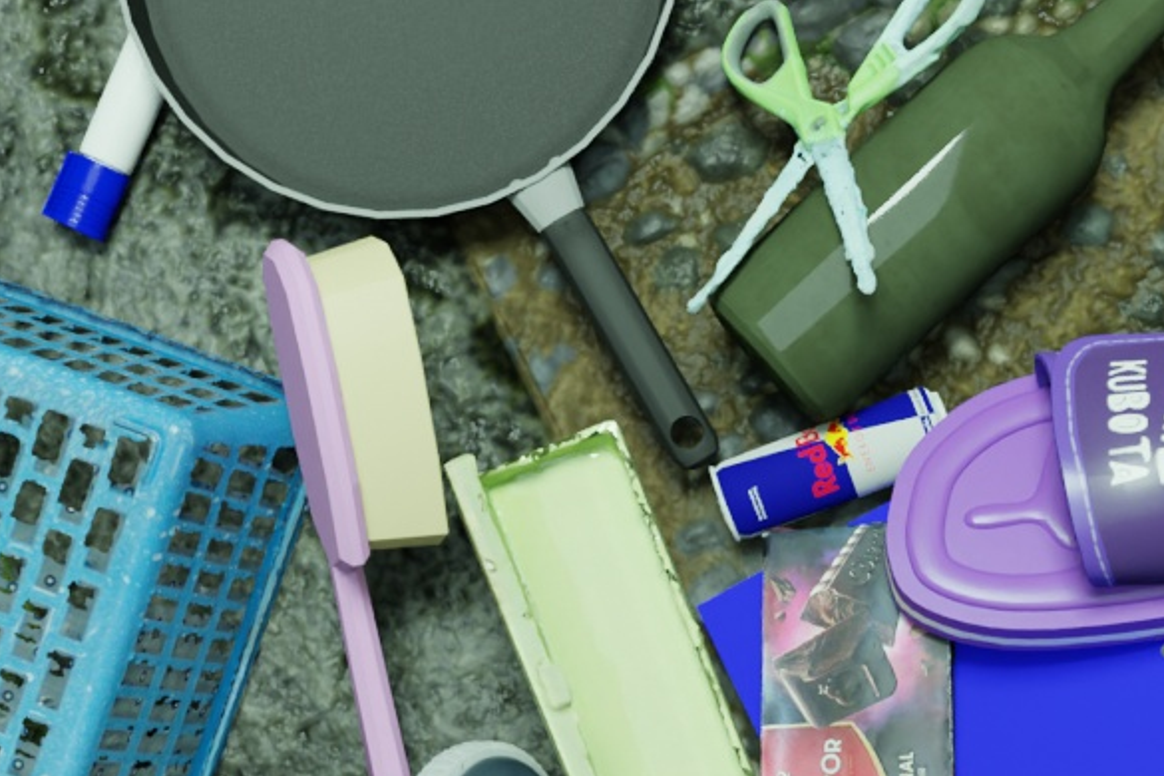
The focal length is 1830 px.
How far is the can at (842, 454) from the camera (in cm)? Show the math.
Opposite edges: (718, 503), (944, 417)
Physical span ≈ 9.6 cm
Span in pixels = √((944 − 718)² + (503 − 417)²) = 242 px
Depth = focal length × physical span ÷ span in pixels = 1830 × 9.6 ÷ 242 = 72.6 cm
